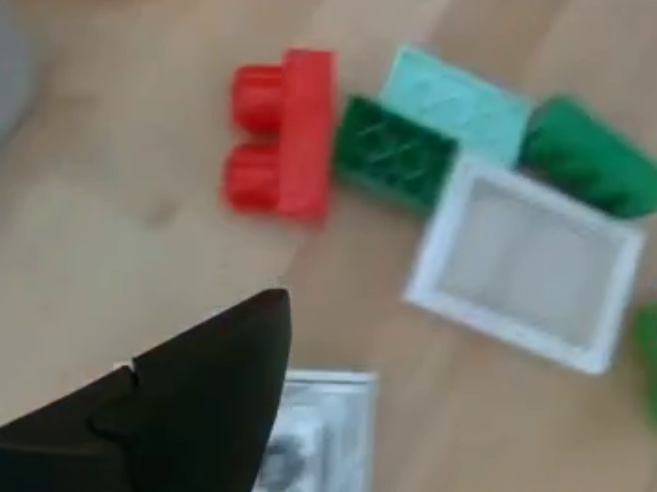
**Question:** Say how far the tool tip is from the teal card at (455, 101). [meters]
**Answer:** 0.161 meters.

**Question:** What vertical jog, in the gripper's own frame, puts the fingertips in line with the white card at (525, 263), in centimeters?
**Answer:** Down by 5.4 centimeters.

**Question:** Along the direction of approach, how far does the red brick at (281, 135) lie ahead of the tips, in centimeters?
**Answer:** 11.6 centimeters.

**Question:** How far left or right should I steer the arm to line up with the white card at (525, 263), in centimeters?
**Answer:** Right by 3.4 centimeters.

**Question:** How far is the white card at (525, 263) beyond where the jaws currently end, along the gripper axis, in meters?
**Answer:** 0.127 meters.

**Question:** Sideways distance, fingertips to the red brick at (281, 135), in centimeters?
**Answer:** Left by 5.9 centimeters.

